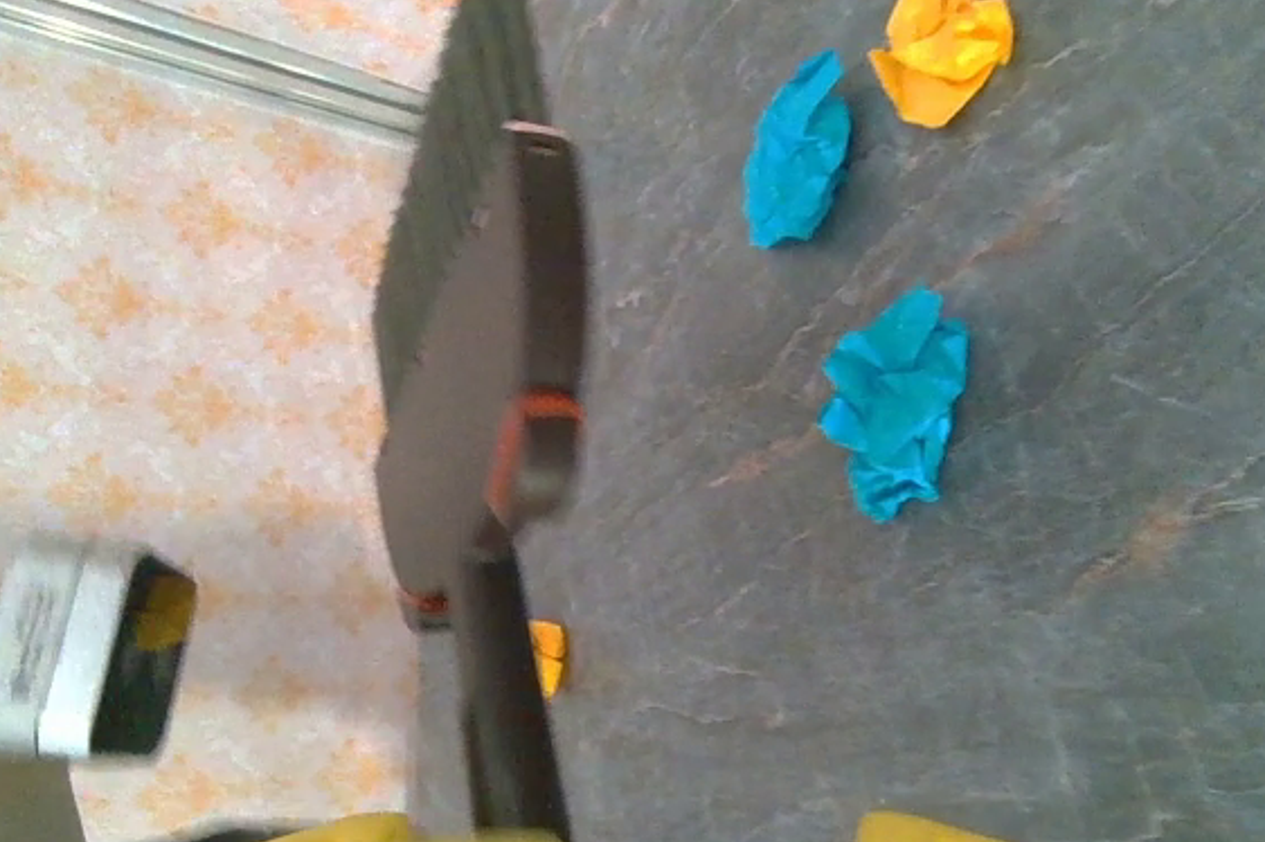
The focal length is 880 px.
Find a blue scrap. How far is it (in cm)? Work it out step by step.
Location: (896, 372)
Edges: (883, 521), (900, 297)
Size in the image = √((900 − 883)² + (521 − 297)²) = 225 px
Physical size ≈ 7.2 cm
Distance = focal length × physical size ÷ size in the image = 880 × 7.2 ÷ 225 = 28.2 cm
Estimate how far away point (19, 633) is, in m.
0.165
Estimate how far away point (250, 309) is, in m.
0.673
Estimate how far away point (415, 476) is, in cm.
23.3
